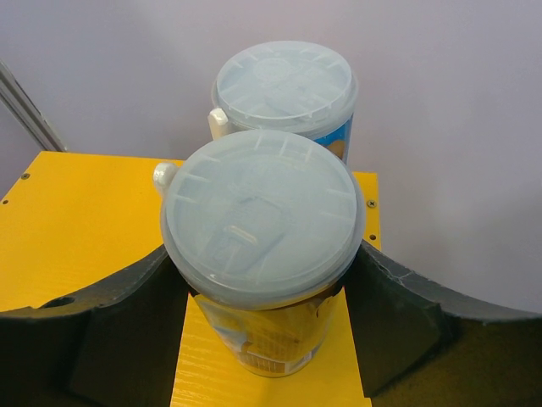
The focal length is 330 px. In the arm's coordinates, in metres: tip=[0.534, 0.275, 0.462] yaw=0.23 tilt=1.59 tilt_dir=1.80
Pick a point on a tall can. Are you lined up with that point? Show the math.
Tall can: at (294, 86)
Where the gripper would land if it went straight down: (266, 241)
Gap right in the image ≈ 0.015 m
Gap up in the image ≈ 0.046 m
Image right, in the arm's axes = (cos(yaw), sin(yaw)) = (cos(0.23), sin(0.23)) = (0.974, 0.228)
Image up, in the arm's axes = (-sin(yaw), cos(yaw)) = (-0.228, 0.974)
Move = gap right × image right + gap up × image up = 0.015 × (0.974, 0.228) + 0.046 × (-0.228, 0.974) = (0.004, 0.048) m
Target = tip + move = (0.534, 0.275) + (0.004, 0.048) = (0.538, 0.323) m
Distance to move = √(0.004² + 0.048²) = 0.048 m
Lined up (within 0.02 m)? 0.048 ≥ 0.02, so no
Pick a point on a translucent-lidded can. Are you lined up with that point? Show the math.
Translucent-lidded can: at (262, 215)
Where the gripper would land if it went straight down: (266, 241)
Gap right in the image ≈ 0.001 m
Gap up in the image ≈ -0.021 m (measured in the arm's xy plane; from this camera angle, the point appears above the landing spot)
Image right, in the arm's axes = (cos(yaw), sin(yaw)) = (cos(0.23), sin(0.23)) = (0.974, 0.228)
Image up, in the arm's axes = (-sin(yaw), cos(yaw)) = (-0.228, 0.974)
Move = gap right × image right + gap up × image up = 0.001 × (0.974, 0.228) + (-0.021) × (-0.228, 0.974) = (0.006, -0.020) m
Target = tip + move = (0.534, 0.275) + (0.006, -0.020) = (0.540, 0.255) m
Distance to move = √(0.006² + (-0.020)²) = 0.021 m
Lined up (within 0.02 m)? 0.021 ≥ 0.02, so no
